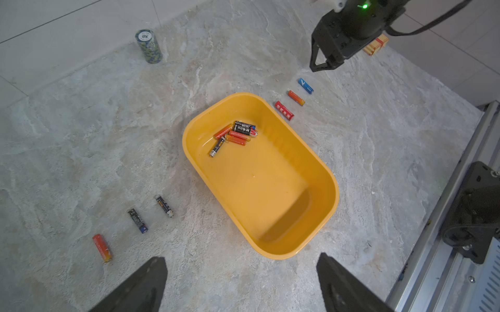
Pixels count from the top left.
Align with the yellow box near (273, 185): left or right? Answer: Right.
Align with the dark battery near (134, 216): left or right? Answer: Left.
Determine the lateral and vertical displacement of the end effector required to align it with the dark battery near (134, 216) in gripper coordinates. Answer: Left: 0.175 meters; down: 0.111 meters.
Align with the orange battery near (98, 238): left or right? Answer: Left.
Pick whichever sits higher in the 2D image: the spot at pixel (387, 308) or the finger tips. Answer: The finger tips.
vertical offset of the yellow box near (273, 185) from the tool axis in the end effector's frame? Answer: Down: 0.094 meters.
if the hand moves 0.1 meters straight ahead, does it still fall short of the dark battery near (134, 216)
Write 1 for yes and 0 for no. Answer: 1
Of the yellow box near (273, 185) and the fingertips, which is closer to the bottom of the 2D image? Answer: The fingertips.
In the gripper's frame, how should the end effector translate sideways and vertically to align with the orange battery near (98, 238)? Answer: Left: 0.220 meters; down: 0.128 meters.
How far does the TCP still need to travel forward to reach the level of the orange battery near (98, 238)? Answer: 0.123 meters.
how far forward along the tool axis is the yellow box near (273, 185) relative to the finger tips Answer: 0.204 meters.
